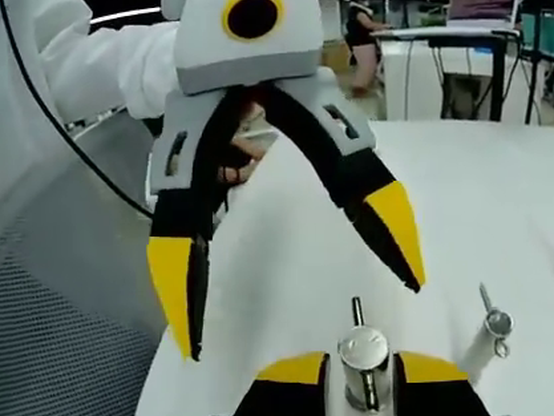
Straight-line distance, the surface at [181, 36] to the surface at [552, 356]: 27.4 centimeters.
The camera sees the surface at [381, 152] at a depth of 35.5 centimeters.
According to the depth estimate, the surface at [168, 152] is 12.5 centimeters from the camera.
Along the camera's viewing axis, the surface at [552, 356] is 9.1 centimeters out.
